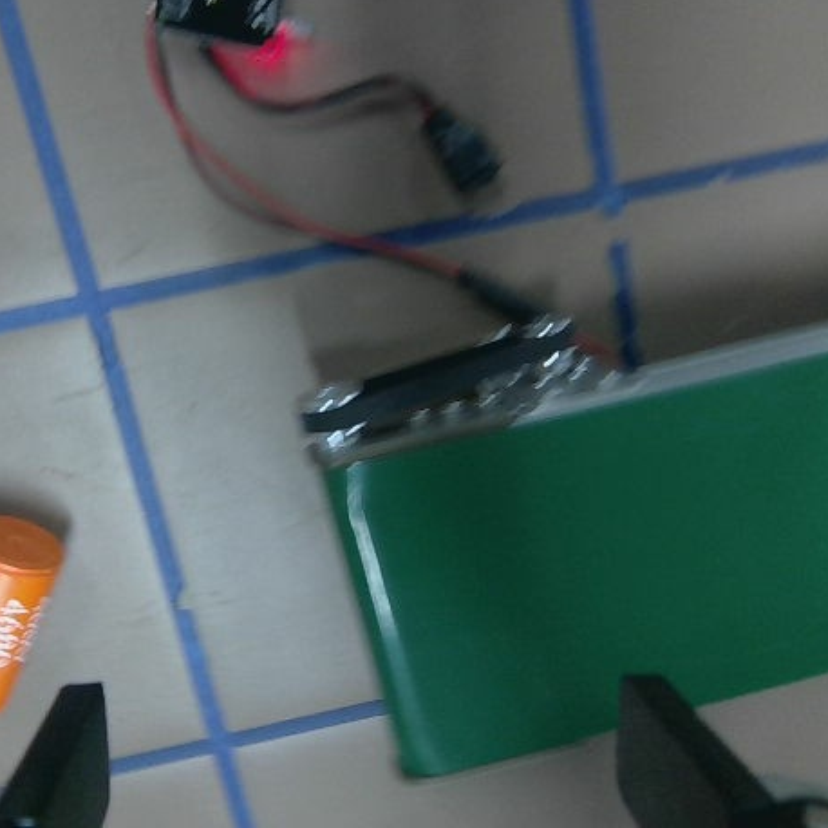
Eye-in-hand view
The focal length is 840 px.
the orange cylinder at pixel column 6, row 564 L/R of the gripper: Left
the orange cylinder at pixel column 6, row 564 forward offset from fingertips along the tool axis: 19.7 cm
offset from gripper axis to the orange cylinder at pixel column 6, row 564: Left 13.7 cm; down 3.7 cm
